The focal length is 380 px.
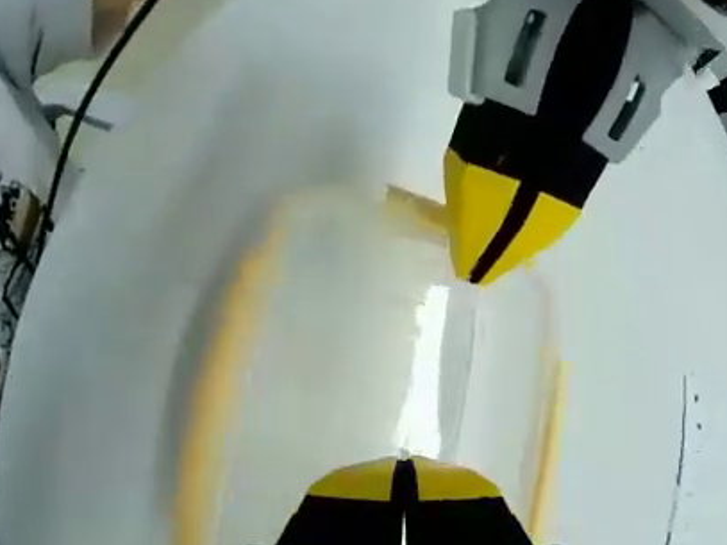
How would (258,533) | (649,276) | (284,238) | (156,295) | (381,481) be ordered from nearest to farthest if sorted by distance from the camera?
(381,481)
(258,533)
(156,295)
(284,238)
(649,276)

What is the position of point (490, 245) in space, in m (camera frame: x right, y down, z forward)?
(0.047, -0.010, 0.136)

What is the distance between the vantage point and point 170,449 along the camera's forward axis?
0.550 ft

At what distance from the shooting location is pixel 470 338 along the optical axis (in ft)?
0.766

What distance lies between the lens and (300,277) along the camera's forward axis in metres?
0.220

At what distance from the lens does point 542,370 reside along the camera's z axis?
0.786 ft

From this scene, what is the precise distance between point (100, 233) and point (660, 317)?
0.487 meters

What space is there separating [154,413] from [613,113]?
248mm

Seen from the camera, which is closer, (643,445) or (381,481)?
(381,481)

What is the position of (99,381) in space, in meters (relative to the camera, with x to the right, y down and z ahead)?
(-0.152, 0.058, 0.168)

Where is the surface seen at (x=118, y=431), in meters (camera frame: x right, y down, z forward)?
(-0.138, 0.084, 0.162)

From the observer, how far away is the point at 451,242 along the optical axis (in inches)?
5.45

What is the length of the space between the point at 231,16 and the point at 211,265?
25.8 cm

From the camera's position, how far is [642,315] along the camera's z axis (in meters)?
0.289

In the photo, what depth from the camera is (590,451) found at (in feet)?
0.743

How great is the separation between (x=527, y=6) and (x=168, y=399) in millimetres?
232

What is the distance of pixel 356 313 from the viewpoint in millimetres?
221

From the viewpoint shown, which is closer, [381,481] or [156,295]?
[381,481]

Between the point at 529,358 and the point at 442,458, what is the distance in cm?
9.5

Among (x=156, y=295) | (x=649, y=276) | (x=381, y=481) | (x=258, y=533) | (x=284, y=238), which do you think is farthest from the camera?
(x=649, y=276)

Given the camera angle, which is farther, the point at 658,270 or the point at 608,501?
the point at 658,270

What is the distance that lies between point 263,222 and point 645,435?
1.180 ft

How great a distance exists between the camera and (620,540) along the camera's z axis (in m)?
0.203
